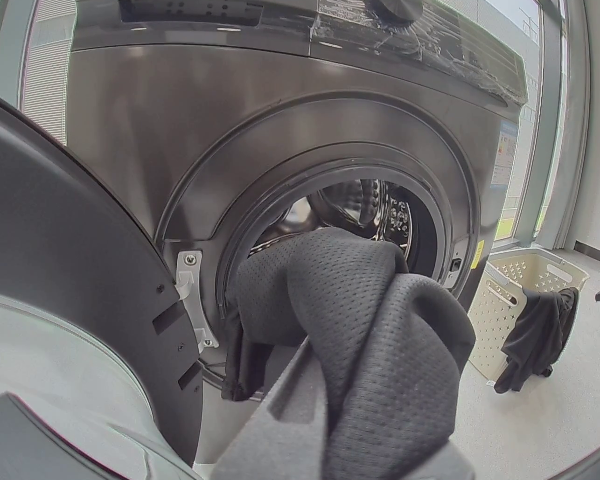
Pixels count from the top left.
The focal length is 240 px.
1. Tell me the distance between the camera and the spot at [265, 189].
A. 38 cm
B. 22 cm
B.
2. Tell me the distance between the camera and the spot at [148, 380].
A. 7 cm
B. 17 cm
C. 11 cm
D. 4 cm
B.
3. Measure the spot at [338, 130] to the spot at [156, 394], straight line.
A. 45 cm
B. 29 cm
B.
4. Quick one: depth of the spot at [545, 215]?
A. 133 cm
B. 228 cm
A.
